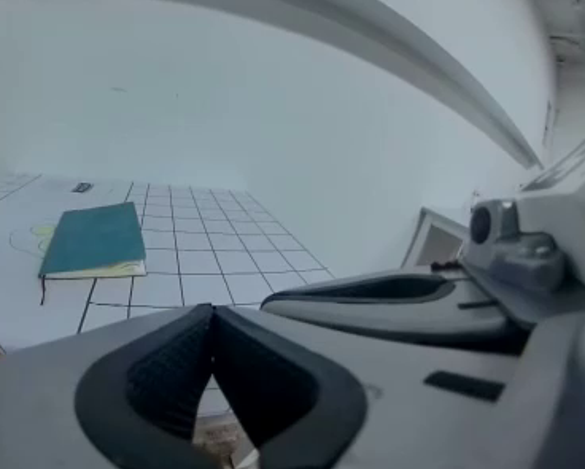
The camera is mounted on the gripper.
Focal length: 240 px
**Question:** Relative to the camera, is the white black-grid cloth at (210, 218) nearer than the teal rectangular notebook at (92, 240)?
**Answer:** no

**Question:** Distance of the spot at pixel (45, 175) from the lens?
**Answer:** 445 mm

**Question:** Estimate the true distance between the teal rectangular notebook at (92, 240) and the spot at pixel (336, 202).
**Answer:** 932 mm

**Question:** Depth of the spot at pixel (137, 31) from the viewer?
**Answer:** 418 mm

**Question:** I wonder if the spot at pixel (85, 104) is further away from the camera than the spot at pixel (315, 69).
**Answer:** no

